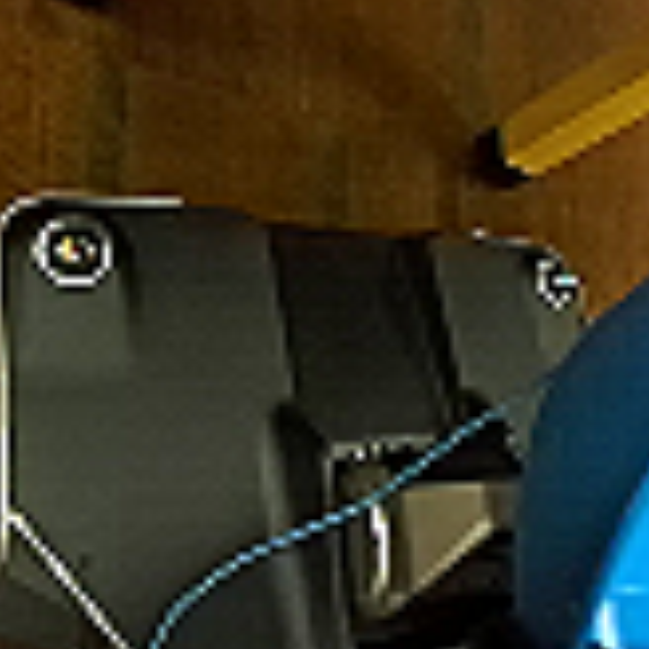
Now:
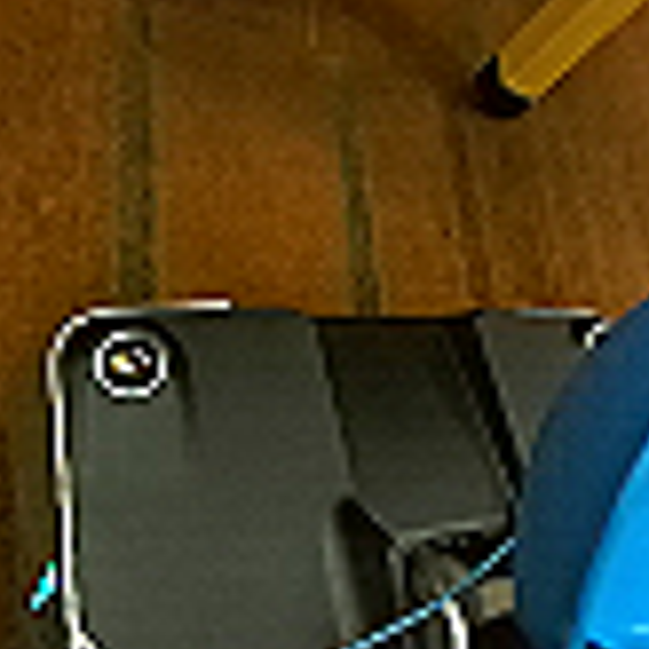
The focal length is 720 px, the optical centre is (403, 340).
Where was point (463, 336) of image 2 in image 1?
[415, 256]
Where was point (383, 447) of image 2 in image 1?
[326, 358]
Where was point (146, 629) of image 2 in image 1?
[78, 509]
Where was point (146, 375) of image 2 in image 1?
[91, 265]
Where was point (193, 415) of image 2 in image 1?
[137, 308]
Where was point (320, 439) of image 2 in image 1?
[264, 344]
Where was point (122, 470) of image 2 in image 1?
[62, 357]
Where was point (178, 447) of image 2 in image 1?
[120, 339]
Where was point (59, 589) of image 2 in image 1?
out of view
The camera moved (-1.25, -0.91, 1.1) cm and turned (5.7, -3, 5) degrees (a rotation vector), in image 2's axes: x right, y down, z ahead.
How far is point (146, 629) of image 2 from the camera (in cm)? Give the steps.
Match in image 1: (78, 509)
Lens distortion: small
With the camera's turn undone = (78, 509) rotated by (-5.7, 3, -5) degrees = (132, 609)
Disparity in y = 609 - 629 = -20 px
Pixels from centre = 609 - 340 = 269 px
Depth = (focal length * move down - pixels from centre * move ahead) / disparity = (720 * (-0.91) - 269 * 1.1) / (-20) = (-655.2 - 295.9) / (-20) = -951.1 / (-20) = 47.6 cm
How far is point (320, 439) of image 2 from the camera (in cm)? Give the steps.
Match in image 1: (264, 344)
Lens distortion: small
With the camera's turn undone = (264, 344) rotated by (-5.7, 3, -5) degrees = (306, 426)
Disparity in x = 306 - 320 = -14 px
Pixels from centre = 306 - 403 = -97 px
Depth = (focal length * move right - pixels from centre * move ahead) / disparity = (720 * (-1.25) - (-97) * 1.1) / (-14) = (-900 - (-106.7)) / (-14) = -793.3 / (-14) = 56.7 cm
